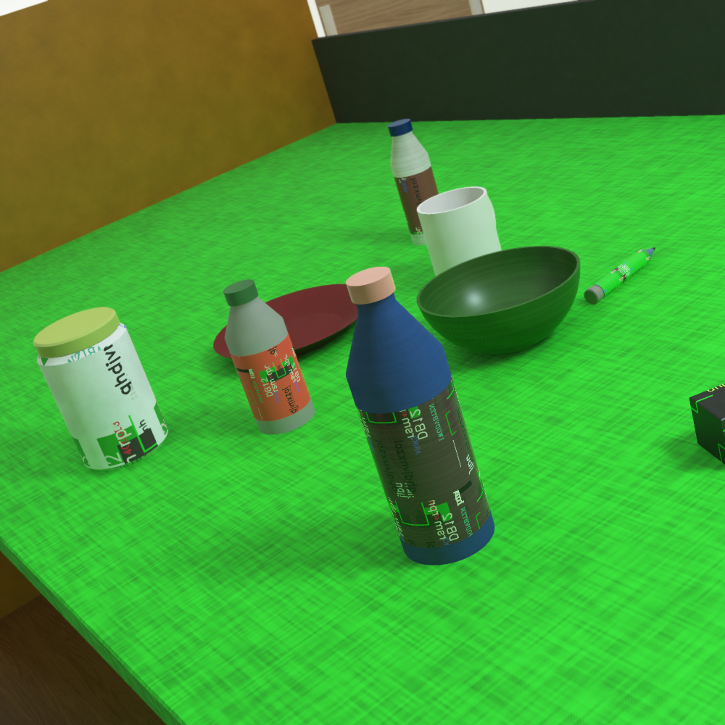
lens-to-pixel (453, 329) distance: 98.6 cm
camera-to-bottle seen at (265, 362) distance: 97.8 cm
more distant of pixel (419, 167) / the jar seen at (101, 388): pixel (419, 167)
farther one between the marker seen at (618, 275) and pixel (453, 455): the marker seen at (618, 275)
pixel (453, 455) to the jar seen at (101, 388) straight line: 42.3 cm
